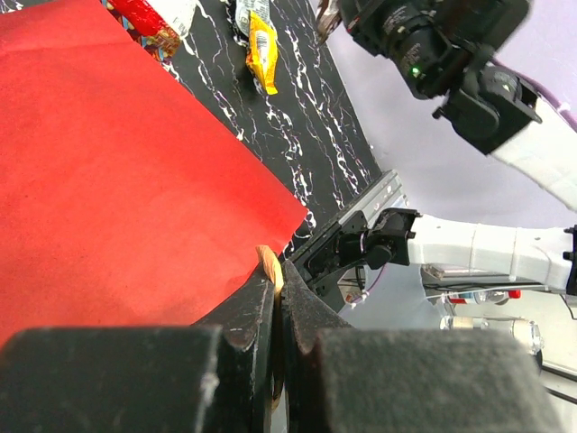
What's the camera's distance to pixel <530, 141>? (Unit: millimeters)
347 millimeters, roughly.
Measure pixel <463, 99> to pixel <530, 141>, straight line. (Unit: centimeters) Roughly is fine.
8 centimeters
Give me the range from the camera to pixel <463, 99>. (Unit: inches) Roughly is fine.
I'd estimate 13 inches.
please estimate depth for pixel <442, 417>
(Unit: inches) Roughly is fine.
About 1 inch from the camera.
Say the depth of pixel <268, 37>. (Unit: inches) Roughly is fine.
Estimated at 21 inches.
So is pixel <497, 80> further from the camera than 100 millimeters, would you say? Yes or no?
Yes
